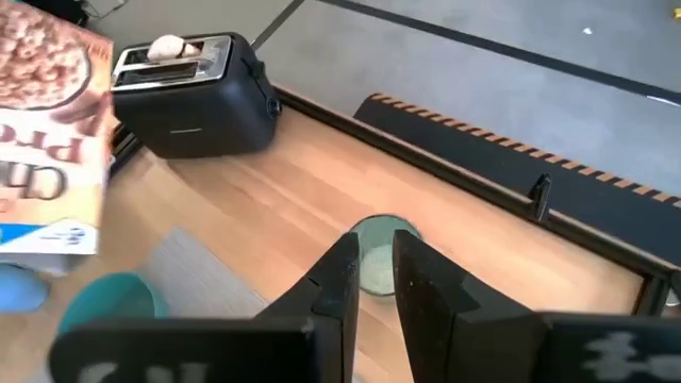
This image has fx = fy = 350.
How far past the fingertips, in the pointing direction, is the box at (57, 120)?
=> approx. 26.6 centimetres
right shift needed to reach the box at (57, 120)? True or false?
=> false
